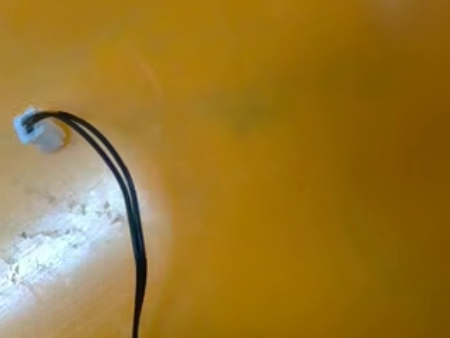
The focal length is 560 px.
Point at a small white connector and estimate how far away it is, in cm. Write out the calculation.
Position in the image: (48, 135)
Edge pixels: (16, 117), (61, 147)
Apparent size = √((61 − 16)² + (147 − 117)²) = 54 px
Real size ≈ 1.0 cm
Depth = focal length × real size ÷ apparent size = 560 × 1.0 ÷ 54 = 10.4 cm
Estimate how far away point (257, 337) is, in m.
0.103
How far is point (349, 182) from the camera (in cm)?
10.1
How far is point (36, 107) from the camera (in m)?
0.103
